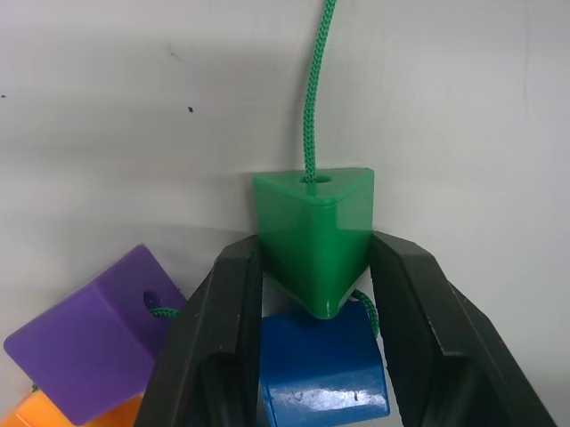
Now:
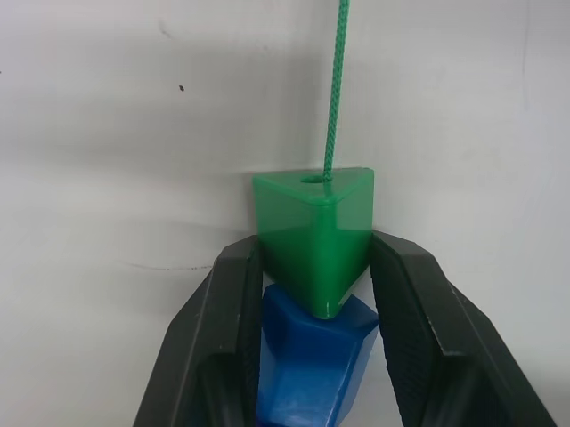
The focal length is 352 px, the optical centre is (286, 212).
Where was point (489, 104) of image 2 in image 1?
[497, 124]
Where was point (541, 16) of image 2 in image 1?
[544, 40]
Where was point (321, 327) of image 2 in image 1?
moved
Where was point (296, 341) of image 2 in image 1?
moved
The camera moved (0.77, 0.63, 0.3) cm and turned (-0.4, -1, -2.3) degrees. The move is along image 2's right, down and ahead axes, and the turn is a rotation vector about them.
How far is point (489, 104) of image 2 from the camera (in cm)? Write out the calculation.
Same point in image 1: (497, 124)
Lens distortion: small
Corrected for the turn = (497, 124) rotated by (0.4, 1, 2.3) degrees = (509, 129)
Disparity in y = 129 - 104 = 25 px
Pixels from centre = 129 - 212 = -83 px
Depth = (focal length · move down - pixels from centre · move ahead) / disparity = (352 · 0.63 - (-83) · 0.3) / 25 = (221.76 - (-24.9)) / 25 = 246.66 / 25 = 9.9 cm
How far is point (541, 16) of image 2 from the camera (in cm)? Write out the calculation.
Same point in image 1: (544, 40)
Lens distortion: small
Corrected for the turn = (544, 40) rotated by (0.4, 1, 2.3) degrees = (561, 45)
Disparity in y = 45 - 16 = 29 px
Pixels from centre = 45 - 212 = -167 px
Depth = (focal length · move down - pixels from centre · move ahead) / disparity = (352 · 0.63 - (-167) · 0.3) / 29 = (221.76 - (-50.1)) / 29 = 271.86 / 29 = 9.4 cm
